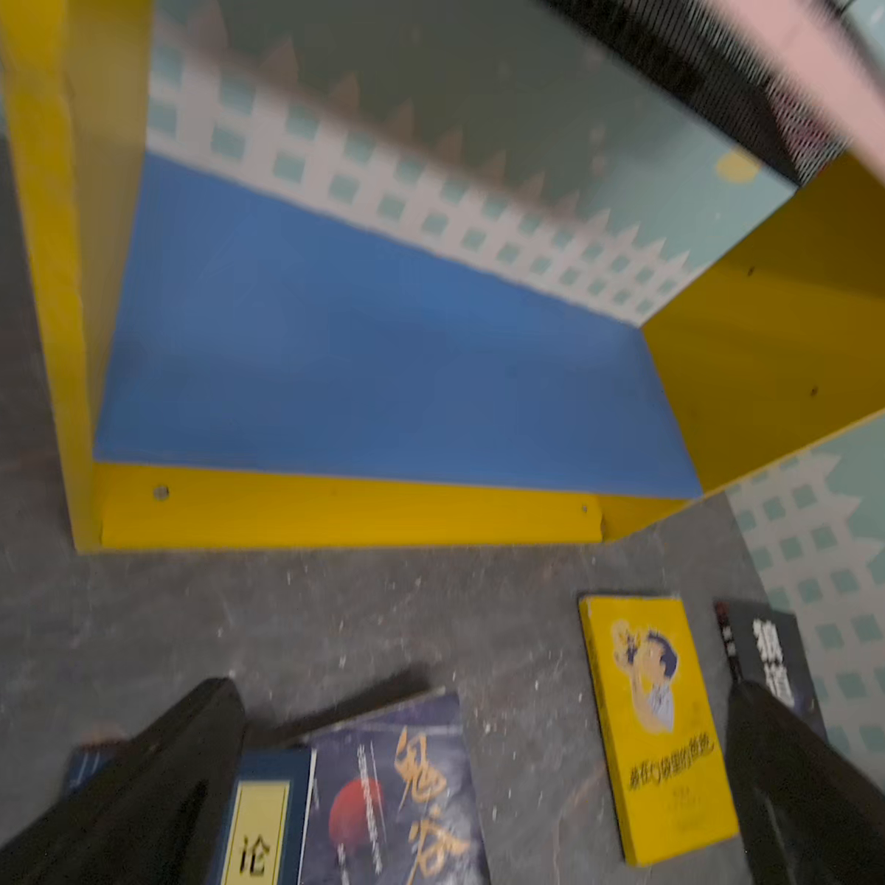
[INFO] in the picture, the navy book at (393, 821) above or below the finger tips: Below
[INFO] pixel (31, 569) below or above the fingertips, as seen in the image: Above
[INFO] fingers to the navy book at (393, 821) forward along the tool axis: 130 mm
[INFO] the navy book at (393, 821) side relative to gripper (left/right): Left
